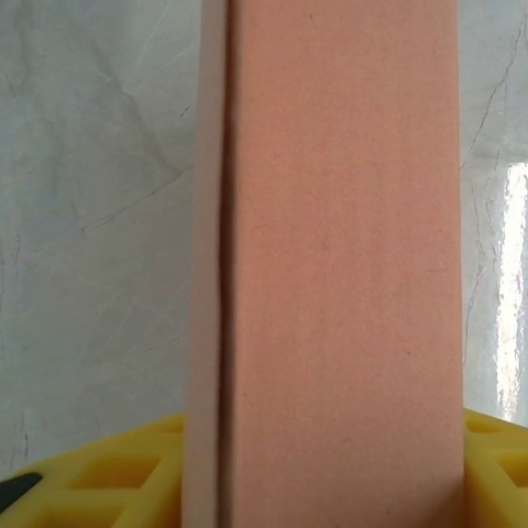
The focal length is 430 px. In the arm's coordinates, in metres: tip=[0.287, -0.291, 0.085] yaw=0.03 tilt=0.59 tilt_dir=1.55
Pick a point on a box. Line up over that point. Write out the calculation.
Box: at (341, 275)
Where the gripper would land: (327, 428)
Gap right in the picture ≈ 0.000 m
Gap up in the picture ≈ 0.029 m
Picture right, in the arm's axes = (cos(yaw), sin(yaw)) = (cos(0.03), sin(0.03)) = (1.000, 0.030)
Picture up, in the arm's axes = (-sin(yaw), cos(yaw)) = (-0.030, 1.000)
Move = gap right · picture right + gap up · picture up = 0.000 · (1.000, 0.030) + 0.029 · (-0.030, 1.000) = (-0.001, 0.029) m
Goal = tip + move = (0.287, -0.291) + (-0.001, 0.029) = (0.286, -0.262) m
Length of the move = √((-0.001)² + 0.029²) = 0.029 m
Lined up before the move (within 0.02 m)? 0.029 ≥ 0.02, so no
